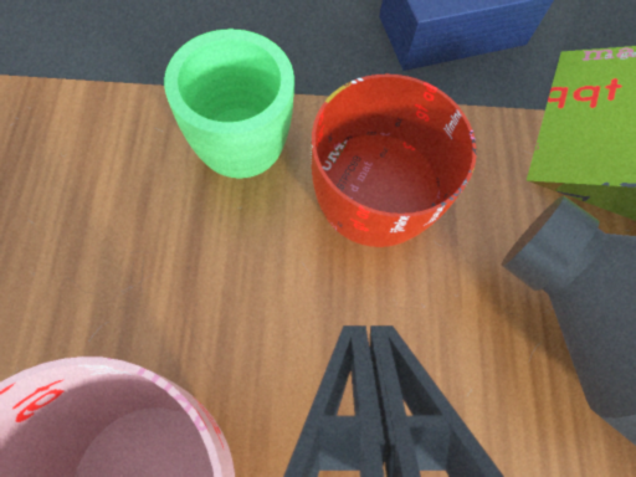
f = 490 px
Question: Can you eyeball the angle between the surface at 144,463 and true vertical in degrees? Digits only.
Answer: 90

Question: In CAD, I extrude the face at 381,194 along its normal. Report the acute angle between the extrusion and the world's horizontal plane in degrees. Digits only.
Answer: 90

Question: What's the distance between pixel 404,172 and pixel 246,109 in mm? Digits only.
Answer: 73

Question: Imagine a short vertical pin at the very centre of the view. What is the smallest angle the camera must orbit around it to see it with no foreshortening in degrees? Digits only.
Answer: 68

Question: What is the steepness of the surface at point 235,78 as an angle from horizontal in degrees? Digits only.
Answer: 84

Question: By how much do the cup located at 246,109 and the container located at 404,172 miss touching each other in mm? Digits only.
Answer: 11

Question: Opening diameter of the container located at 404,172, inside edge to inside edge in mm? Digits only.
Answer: 54

